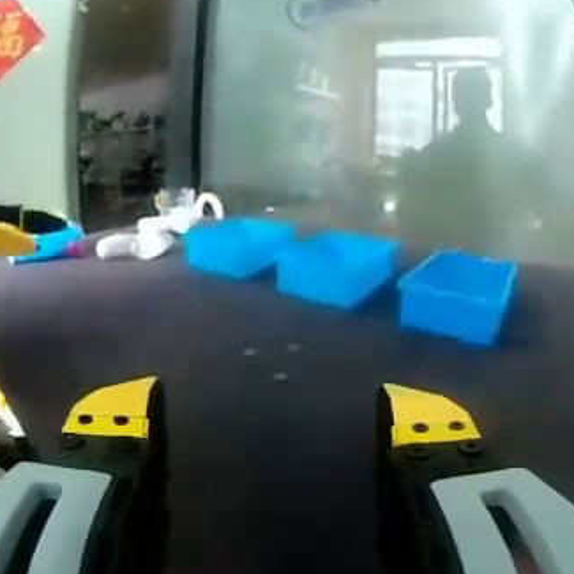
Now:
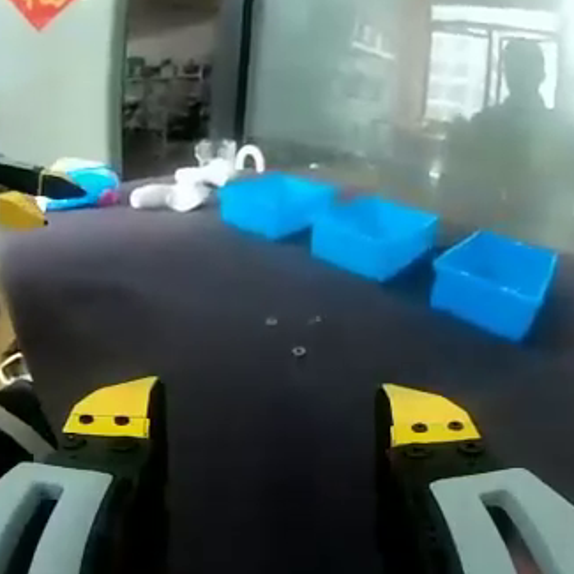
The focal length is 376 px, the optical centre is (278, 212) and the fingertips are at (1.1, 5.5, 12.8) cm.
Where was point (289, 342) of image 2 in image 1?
[269, 369]
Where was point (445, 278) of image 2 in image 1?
[411, 295]
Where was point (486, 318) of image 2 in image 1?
[455, 329]
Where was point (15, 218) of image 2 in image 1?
[8, 244]
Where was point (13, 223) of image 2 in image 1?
[6, 251]
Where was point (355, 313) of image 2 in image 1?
[329, 339]
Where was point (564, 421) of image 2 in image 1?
[545, 411]
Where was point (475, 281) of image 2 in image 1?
[441, 295]
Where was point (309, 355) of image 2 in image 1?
[290, 380]
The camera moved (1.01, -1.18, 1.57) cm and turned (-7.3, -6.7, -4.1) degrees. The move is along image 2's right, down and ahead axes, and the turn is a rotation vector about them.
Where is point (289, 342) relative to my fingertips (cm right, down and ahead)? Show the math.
Match in image 1: (269, 369)
Lens distortion: too large to triangulate
Depth by eye ≈ 29.9 cm
Right of the camera ≈ 0.9 cm
Down from the camera ≈ 10.8 cm
From the fingertips = (right, down, depth) - fingertips = (0.9, 10.8, 29.9) - (1.1, 5.5, 12.8) = (-0.2, 5.3, 17.1) cm
Between the fingers? no
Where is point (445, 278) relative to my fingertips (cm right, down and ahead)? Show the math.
Match in image 1: (411, 295)
Lens distortion: too large to triangulate
Depth by eye ≈ 34.5 cm
Right of the camera ≈ 16.7 cm
Down from the camera ≈ 6.6 cm
From the fingertips = (right, down, depth) - fingertips = (16.7, 6.6, 34.5) - (1.1, 5.5, 12.8) = (15.6, 1.1, 21.7) cm
Between the fingers? no
